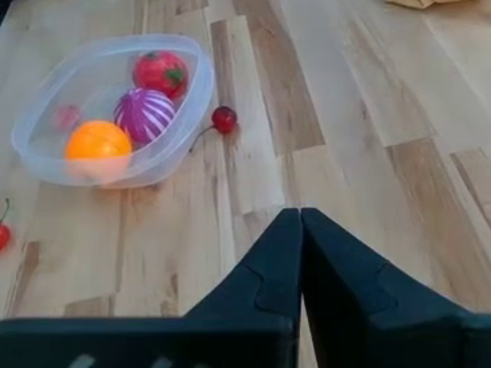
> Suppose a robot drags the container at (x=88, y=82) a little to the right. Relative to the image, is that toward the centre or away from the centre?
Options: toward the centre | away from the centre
toward the centre
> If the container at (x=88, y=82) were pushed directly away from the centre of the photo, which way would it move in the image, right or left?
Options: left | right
left
